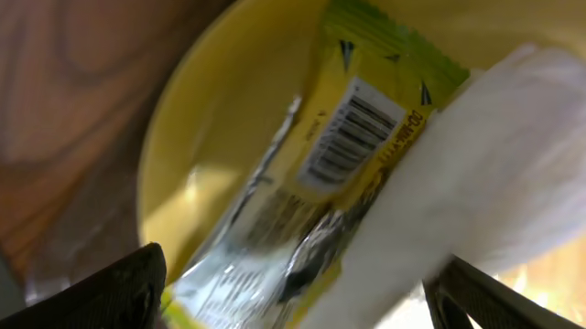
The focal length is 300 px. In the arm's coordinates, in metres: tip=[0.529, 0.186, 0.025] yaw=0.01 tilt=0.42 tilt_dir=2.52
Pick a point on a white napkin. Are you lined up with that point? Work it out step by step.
White napkin: at (485, 174)
Going straight down, the gripper lands at: (289, 272)
Error right in the image: about 0.052 m
Error up in the image: about 0.035 m
Image right, in the arm's axes = (cos(yaw), sin(yaw)) = (cos(0.01), sin(0.01)) = (1.000, 0.010)
Image up, in the arm's axes = (-sin(yaw), cos(yaw)) = (-0.010, 1.000)
Move = error right * image right + error up * image up = 0.052 * (1.000, 0.010) + 0.035 * (-0.010, 1.000) = (0.052, 0.036) m
New position = tip + move = (0.529, 0.186) + (0.052, 0.036) = (0.581, 0.222) m
Distance to move = sqrt(0.052^2 + 0.036^2) = 0.063 m
Lined up (within 0.02 m)? 0.063 >= 0.02, so no
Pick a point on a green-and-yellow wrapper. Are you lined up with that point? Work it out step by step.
Green-and-yellow wrapper: at (316, 174)
Going straight down, the gripper lands at: (289, 272)
Error right in the image: about 0.007 m
Error up in the image: about 0.033 m
Image right, in the arm's axes = (cos(yaw), sin(yaw)) = (cos(0.01), sin(0.01)) = (1.000, 0.010)
Image up, in the arm's axes = (-sin(yaw), cos(yaw)) = (-0.010, 1.000)
Move = error right * image right + error up * image up = 0.007 * (1.000, 0.010) + 0.033 * (-0.010, 1.000) = (0.007, 0.033) m
New position = tip + move = (0.529, 0.186) + (0.007, 0.033) = (0.536, 0.219) m
Distance to move = sqrt(0.007^2 + 0.033^2) = 0.034 m
Lined up (within 0.02 m)? 0.034 >= 0.02, so no
